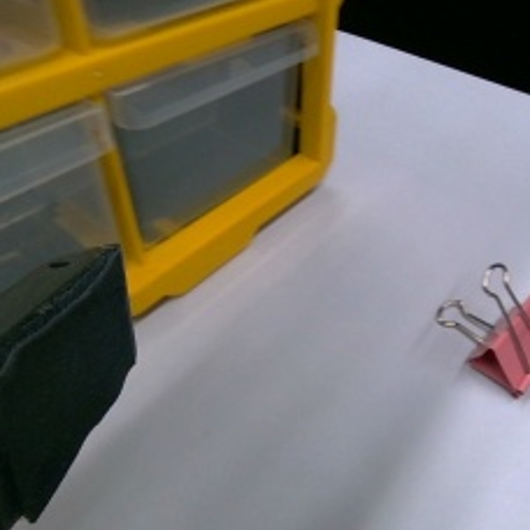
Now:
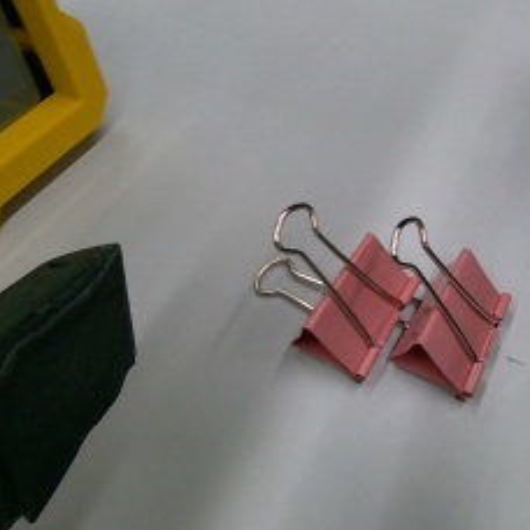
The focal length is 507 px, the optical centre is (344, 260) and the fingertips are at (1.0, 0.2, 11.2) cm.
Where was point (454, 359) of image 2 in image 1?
out of view
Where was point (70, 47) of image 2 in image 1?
[327, 128]
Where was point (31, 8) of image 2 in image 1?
[314, 99]
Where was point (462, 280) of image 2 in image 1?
out of view
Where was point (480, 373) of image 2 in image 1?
out of view
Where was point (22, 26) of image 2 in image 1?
[299, 109]
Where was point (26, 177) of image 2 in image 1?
[274, 211]
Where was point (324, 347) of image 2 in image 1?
[498, 365]
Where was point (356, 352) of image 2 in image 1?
[518, 374]
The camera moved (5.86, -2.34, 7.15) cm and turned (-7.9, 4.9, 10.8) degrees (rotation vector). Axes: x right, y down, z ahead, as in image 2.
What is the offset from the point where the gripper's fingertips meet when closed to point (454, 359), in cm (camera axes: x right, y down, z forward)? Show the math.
Match in image 1: out of view, so can't triangulate
Depth by eye ~ 15.8 cm
Right of the camera = (x - centre x) * depth / focal length = (454 - 344) * 15.8 / 507 = 3.4 cm
Down from the camera = (y - centre y) * depth / focal length = (359 - 260) * 15.8 / 507 = 3.1 cm
Offset = (right, down, depth) - fingertips = (3.4, 3.1, 15.8) - (1.0, 0.2, 11.2) = (2.4, 2.9, 4.6) cm
Between the fingers? no
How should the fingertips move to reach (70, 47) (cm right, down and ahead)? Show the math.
Match in image 1: (327, 128)
Lens distortion: small
With the camera's turn undone = (327, 128) rotated by (7.9, -4.9, -10.8) degrees = (249, 59)
Disparity in x = 249 - 70 = 179 px
Pixels from centre = 249 - 344 = -95 px
Depth = (focal length * move right - pixels from centre * move ahead) / disparity = (507 * 5.86 - (-95) * 7.15) / 179 = (2971.02 - (-679.25)) / 179 = 3650.27 / 179 = 20.4 cm
Right of the camera = (x - centre x) * depth / focal length = (70 - 344) * 20.4 / 507 = -11.0 cm
Down from the camera = (y - centre y) * depth / focal length = (47 - 260) * 20.4 / 507 = -8.6 cm
Offset = (right, down, depth) - fingertips = (-11.0, -8.6, 20.4) - (1.0, 0.2, 11.2) = (-12.0, -8.8, 9.2) cm
Between the fingers? no
